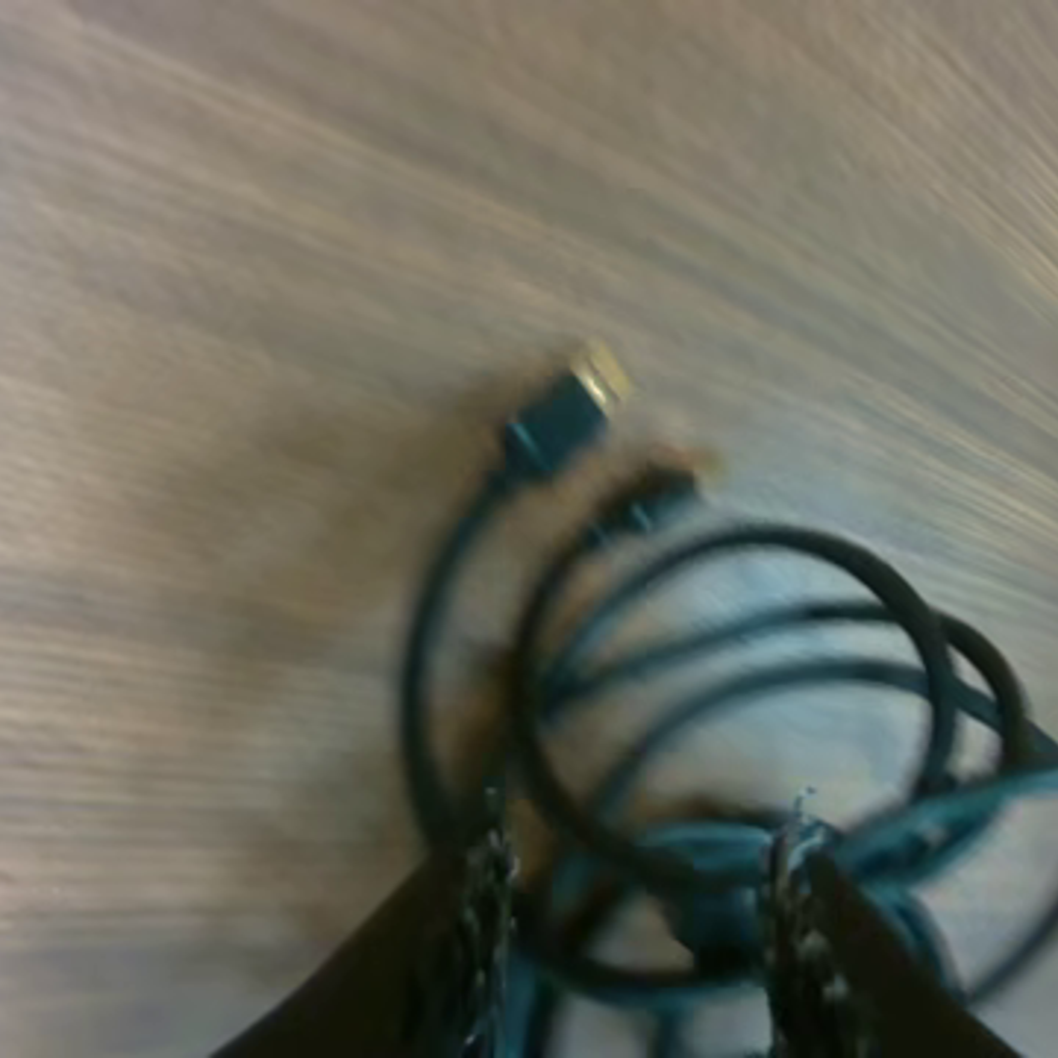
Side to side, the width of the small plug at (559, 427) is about 1.4cm.
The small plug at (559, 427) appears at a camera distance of 19.3cm.
